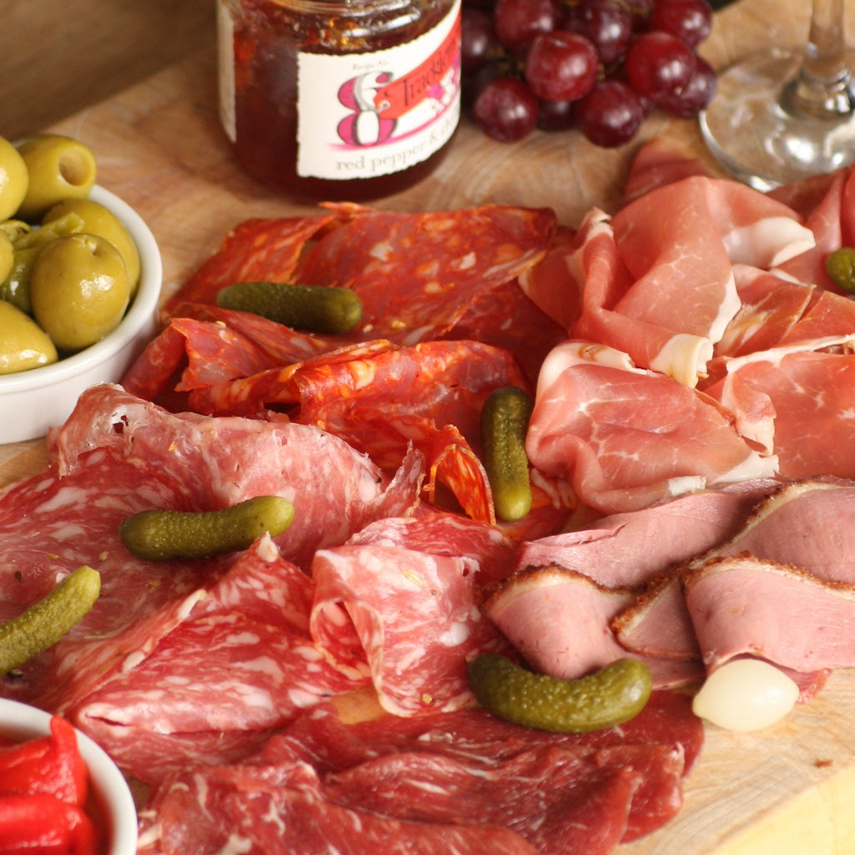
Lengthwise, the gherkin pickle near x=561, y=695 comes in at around 40 millimetres.
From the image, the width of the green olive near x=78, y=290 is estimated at 26 millimetres.
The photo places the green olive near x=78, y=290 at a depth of 495 millimetres.
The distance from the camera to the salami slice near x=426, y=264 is 556 millimetres.
